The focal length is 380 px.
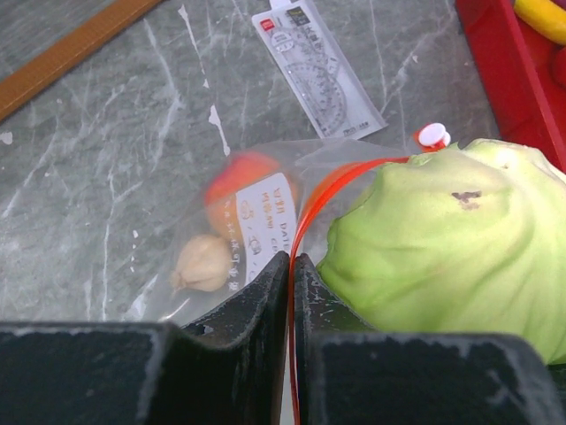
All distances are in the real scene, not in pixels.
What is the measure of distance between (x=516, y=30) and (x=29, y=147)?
0.503 m

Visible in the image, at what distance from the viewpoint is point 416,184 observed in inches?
3.94

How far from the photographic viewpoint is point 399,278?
0.314ft

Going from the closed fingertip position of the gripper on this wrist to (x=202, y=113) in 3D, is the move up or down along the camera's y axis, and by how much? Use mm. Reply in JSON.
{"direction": "up", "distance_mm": 116}

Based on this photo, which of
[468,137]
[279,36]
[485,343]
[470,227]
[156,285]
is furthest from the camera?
[468,137]

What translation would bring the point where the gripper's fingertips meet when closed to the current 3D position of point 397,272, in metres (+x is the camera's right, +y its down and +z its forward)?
(0.026, -0.003, -0.053)

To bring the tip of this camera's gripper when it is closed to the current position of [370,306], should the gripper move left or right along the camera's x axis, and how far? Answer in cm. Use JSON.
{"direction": "right", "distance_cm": 2.0}

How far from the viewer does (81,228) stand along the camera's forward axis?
0.336 m

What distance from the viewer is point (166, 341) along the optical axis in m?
0.034

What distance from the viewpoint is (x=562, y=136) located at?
0.482 meters

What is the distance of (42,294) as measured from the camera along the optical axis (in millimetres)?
318

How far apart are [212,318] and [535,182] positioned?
0.087 metres

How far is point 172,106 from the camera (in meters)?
0.379

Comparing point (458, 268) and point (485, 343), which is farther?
point (458, 268)

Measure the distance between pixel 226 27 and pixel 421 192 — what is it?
0.383 metres

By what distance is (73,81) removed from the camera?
0.363m

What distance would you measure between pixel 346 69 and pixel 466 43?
7.41 inches

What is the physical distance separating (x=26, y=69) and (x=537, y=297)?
397 millimetres

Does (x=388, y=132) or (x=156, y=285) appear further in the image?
(x=388, y=132)

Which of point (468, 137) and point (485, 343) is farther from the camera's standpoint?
point (468, 137)

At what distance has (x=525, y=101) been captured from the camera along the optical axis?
1.346ft

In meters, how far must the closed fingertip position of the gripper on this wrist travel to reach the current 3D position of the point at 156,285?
0.224

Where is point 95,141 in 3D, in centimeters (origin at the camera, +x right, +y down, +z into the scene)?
(-16.9, -6.4, 35.5)

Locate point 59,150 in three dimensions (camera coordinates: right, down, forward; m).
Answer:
(-0.196, -0.055, 0.347)

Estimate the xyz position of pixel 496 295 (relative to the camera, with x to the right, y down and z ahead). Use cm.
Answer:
(5.0, 1.9, 8.5)

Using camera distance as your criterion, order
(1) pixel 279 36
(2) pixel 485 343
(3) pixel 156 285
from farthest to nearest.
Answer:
(1) pixel 279 36 → (3) pixel 156 285 → (2) pixel 485 343

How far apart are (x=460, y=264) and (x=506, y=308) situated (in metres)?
0.014
